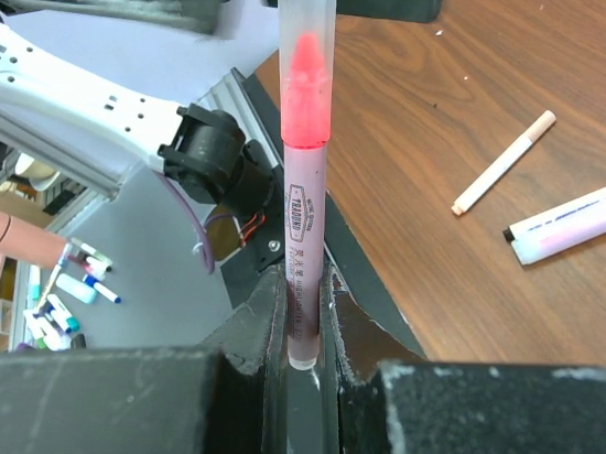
Query: Checking: how far is the spot at (83, 33) from my camera right now (mm)?
Result: 611 millimeters.
Query: What's the camera depth reading for the spot at (364, 30) (mm)?
Result: 590 millimeters.
Query: Is the distance from the camera to the spot at (327, 234) greater than the distance to the spot at (291, 154)? (Y/N)
Result: Y.
Query: For this image, determine the depth of the spot at (541, 211). Give it in mm.
Result: 358 millimeters.
Query: what depth is the spot at (417, 415) at
Give it in mm.
Result: 32 millimeters.
Query: Please tell me the depth of the spot at (388, 58) as seen from the camera. Give it in mm.
Result: 539 millimeters.
Query: Please give distance of the spot at (327, 234) from the spot at (417, 415). Give it in mm.
Result: 448 millimeters.
Query: Estimate the real-world distance between the spot at (541, 211) and the spot at (291, 154). Give it in mm.
Result: 324 millimeters.
